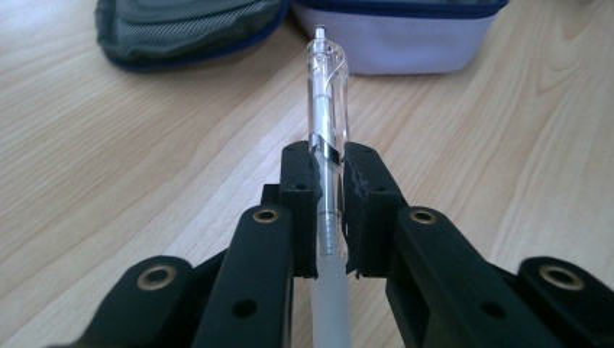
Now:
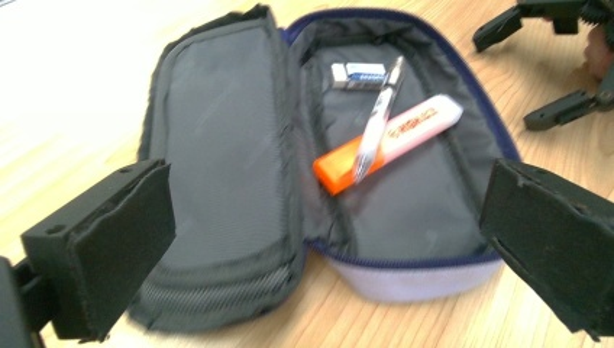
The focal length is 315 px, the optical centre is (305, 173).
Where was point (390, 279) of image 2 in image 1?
[371, 27]
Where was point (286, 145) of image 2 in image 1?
out of view
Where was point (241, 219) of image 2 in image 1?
out of view
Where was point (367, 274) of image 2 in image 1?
[349, 21]
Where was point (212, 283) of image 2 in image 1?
[195, 12]
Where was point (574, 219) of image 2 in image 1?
on the gripper
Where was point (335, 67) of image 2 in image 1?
out of view
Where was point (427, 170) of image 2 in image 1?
out of view
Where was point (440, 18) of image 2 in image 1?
out of view
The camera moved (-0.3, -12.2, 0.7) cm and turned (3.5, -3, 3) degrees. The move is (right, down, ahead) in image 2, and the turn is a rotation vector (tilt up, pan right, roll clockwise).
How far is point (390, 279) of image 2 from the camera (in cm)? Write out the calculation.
Same point in image 1: (371, 27)
Lens distortion: small
Corrected for the turn = (371, 27) rotated by (-3.5, 3, -3) degrees = (379, 45)
Parallax in y = 45 - 279 = -234 px
Pixels from centre = 45 - 173 = -128 px
Depth = (focal length * move down - pixels from centre * move ahead) / parallax = (315 * (-12.2) - (-128) * 0.7) / (-234) = (-3843 - (-89.6)) / (-234) = -3753.4 / (-234) = 16.0 cm
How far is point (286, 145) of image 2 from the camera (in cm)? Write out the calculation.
Same point in image 1: out of view, so can't triangulate
Estimated depth ~ 18.2 cm
